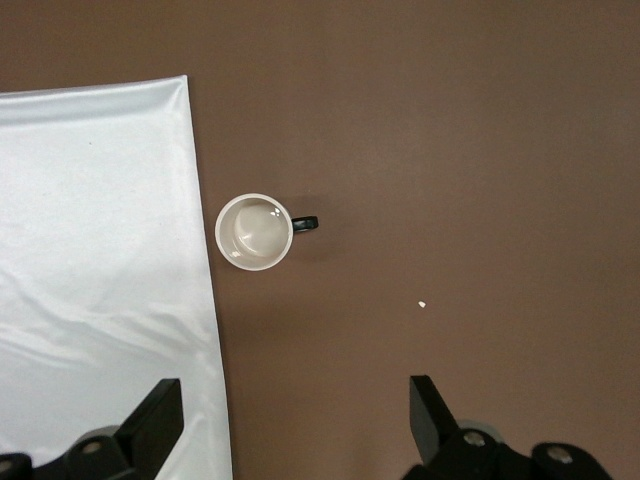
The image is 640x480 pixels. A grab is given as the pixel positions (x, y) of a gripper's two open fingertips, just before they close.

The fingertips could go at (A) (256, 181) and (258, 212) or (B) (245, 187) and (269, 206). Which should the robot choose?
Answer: A

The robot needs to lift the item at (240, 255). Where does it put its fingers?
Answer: [[238, 189], [248, 211]]

